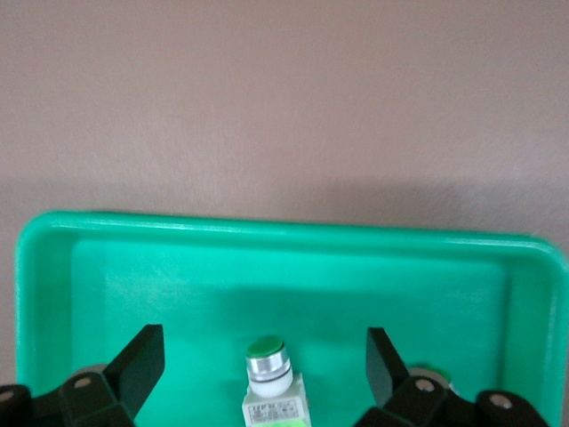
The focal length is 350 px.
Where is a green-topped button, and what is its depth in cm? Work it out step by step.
Location: (268, 346)
Edge pixels: (246, 353), (282, 341)
Size in the image = √((282 - 246)² + (353 - 341)²) = 38 px
Real size ≈ 2.3 cm
Distance from the camera = focal length · real size / size in the image = 350 · 2.3 / 38 = 21.2 cm
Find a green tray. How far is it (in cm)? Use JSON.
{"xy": [471, 304], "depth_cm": 22.0}
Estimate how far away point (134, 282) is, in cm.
23.3
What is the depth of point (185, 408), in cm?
23.9
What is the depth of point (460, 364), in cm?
22.4
